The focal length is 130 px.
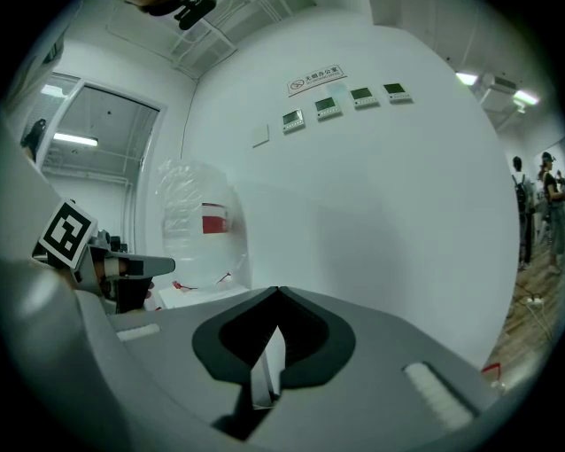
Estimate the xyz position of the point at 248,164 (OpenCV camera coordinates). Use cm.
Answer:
(-13.7, -24.8, 50.3)

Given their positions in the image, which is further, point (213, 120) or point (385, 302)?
point (213, 120)

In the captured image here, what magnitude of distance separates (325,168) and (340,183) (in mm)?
63

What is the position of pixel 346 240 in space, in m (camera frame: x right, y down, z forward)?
(0.171, 0.039, 0.338)

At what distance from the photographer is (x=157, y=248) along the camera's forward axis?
0.78 meters

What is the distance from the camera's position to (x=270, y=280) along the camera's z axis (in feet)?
1.47

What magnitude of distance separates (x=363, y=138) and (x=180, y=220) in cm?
58.3

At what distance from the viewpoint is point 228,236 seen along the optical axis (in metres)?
0.44

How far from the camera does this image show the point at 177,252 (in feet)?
1.12

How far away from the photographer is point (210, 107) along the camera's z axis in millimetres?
707

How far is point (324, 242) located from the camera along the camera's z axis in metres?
0.37

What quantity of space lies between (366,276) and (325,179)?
291 millimetres

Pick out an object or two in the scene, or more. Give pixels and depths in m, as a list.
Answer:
- jug (198,230): 0.357 m

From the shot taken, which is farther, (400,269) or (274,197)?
(274,197)

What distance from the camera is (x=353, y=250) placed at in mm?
328

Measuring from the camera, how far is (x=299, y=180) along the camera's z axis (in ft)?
1.32

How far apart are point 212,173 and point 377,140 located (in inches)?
20.57

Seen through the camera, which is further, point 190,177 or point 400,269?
point 190,177
